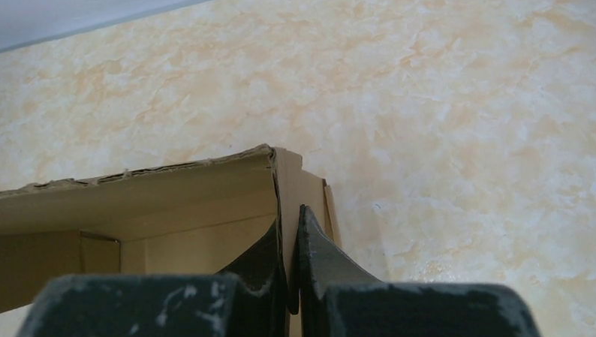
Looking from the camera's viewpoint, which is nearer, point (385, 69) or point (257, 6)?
point (385, 69)

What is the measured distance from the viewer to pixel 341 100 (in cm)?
39.1

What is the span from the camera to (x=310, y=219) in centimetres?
12.3

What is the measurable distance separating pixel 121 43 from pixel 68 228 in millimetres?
316

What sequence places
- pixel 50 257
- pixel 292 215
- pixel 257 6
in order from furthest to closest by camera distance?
pixel 257 6 → pixel 50 257 → pixel 292 215

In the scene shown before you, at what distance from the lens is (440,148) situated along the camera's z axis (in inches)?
13.77

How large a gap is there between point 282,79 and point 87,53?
0.32m

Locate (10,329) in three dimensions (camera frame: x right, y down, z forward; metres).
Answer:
(-0.327, 0.184, 0.373)

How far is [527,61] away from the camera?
364 millimetres

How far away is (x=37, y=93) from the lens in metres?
0.48

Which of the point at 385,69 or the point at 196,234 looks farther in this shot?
the point at 385,69

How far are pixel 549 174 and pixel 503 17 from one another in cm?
20.2

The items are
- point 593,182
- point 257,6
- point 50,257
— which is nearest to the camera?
point 50,257

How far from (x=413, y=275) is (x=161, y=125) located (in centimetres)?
35.1

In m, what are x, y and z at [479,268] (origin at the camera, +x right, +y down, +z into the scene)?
(0.174, 0.096, 0.306)

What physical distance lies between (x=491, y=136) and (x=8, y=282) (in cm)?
45.3

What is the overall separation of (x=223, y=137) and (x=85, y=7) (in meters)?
0.33

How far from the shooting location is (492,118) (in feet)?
1.15

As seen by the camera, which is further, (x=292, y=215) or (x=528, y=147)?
(x=528, y=147)

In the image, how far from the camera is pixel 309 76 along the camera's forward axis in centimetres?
40.9

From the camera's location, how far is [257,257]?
0.09m

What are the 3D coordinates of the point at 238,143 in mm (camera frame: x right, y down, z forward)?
(-72, -30, 396)

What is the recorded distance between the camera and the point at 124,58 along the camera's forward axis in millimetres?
476
